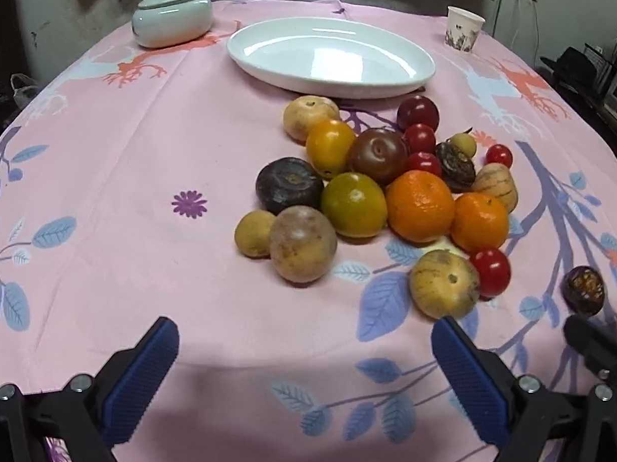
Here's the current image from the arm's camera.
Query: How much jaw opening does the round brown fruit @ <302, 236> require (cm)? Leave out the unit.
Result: 3.4
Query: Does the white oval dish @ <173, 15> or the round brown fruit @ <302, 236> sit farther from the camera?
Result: white oval dish
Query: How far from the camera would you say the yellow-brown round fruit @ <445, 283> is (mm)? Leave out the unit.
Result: 150
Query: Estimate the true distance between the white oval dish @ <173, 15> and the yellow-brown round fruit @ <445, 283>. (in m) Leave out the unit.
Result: 0.487
